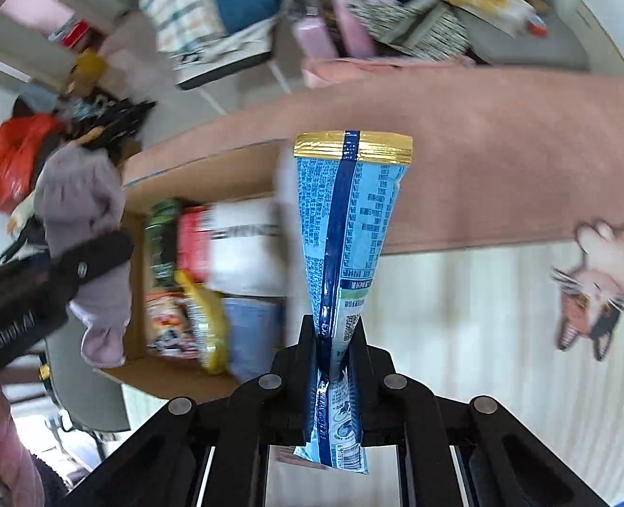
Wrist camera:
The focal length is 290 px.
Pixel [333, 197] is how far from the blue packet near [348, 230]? 0.4 in.
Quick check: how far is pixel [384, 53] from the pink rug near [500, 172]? 26.9 in.
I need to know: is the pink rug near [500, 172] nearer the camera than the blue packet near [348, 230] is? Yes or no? No.
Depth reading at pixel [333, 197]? 3.0 in.
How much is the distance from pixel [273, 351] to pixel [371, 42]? 34.3 in.
